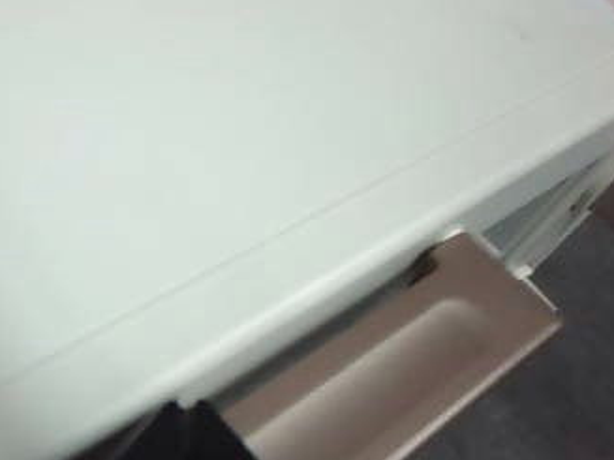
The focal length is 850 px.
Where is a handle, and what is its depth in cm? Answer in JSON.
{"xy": [400, 370], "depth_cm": 14.7}
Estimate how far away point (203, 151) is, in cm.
15.3
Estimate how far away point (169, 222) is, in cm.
14.1
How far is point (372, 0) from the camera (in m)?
0.194
